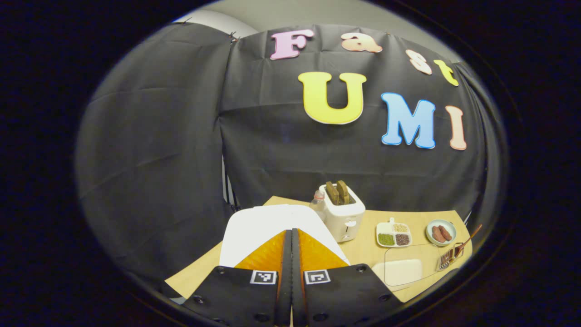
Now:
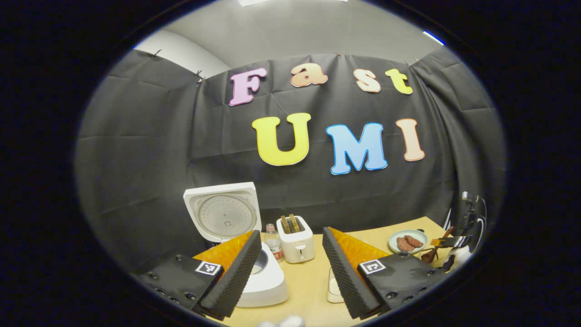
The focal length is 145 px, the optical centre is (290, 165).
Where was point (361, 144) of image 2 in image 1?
[414, 118]
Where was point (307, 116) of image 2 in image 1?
[363, 78]
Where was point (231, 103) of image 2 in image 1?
[273, 57]
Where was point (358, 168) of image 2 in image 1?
[409, 142]
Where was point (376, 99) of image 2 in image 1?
[428, 81]
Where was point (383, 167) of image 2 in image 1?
[431, 147]
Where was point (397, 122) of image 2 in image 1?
[447, 107]
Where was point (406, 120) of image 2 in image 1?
[454, 108]
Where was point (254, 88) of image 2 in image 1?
[300, 45]
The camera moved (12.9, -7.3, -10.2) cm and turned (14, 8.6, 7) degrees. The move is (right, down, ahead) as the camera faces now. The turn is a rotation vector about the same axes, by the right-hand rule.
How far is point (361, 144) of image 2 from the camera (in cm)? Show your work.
Same point in image 1: (414, 118)
Lens distortion: too large to triangulate
Estimated depth: about 80.2 cm
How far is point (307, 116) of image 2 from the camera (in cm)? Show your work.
Same point in image 1: (363, 78)
Lens distortion: too large to triangulate
Estimated depth: about 85.4 cm
